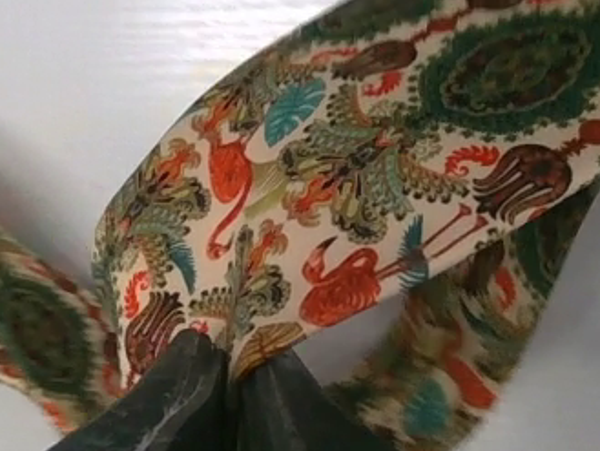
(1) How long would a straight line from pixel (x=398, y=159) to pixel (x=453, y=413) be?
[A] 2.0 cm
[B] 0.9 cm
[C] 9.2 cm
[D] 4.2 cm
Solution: [C]
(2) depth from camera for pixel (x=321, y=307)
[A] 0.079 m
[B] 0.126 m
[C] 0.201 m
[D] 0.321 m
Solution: [B]
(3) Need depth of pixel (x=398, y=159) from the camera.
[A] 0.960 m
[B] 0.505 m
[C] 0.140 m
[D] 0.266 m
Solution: [C]
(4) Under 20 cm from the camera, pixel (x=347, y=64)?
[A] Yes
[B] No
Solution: [A]
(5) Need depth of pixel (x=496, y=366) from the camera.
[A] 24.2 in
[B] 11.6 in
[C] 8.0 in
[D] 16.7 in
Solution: [C]
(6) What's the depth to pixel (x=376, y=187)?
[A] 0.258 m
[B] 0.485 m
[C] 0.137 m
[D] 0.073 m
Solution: [C]
